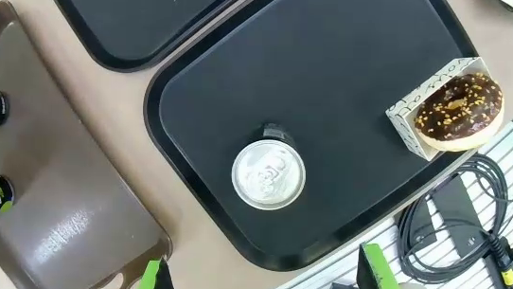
Checking: how far is the can near x=267, y=173 from my camera right now?
25.2 centimeters
How wide is the can near x=267, y=173, so I know how far to open the claw?
5.5 centimeters
